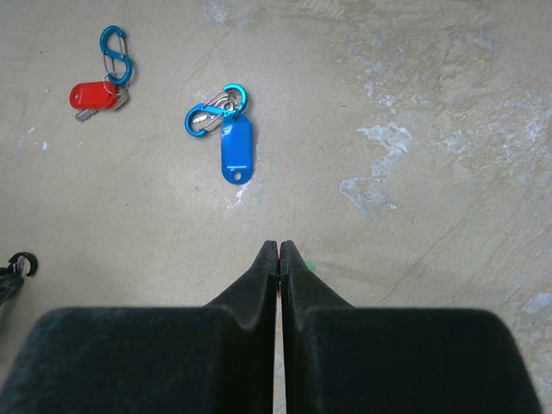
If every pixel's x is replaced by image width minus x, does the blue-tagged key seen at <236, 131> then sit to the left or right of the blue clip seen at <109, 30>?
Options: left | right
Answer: left
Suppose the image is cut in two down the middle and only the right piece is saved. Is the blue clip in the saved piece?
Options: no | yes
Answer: no
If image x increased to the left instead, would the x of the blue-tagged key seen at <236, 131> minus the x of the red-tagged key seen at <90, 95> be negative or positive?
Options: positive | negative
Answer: negative
